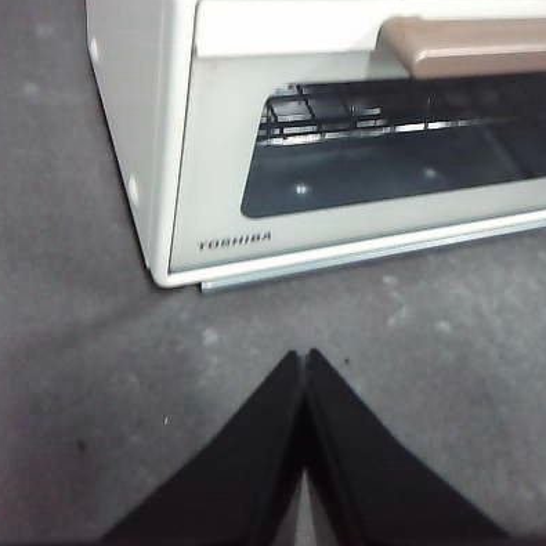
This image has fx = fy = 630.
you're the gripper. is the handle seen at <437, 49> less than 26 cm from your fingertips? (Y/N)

Y

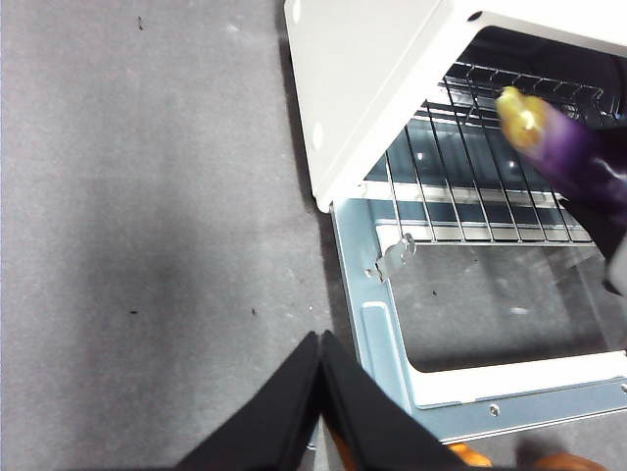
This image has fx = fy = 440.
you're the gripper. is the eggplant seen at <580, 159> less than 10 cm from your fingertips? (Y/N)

N

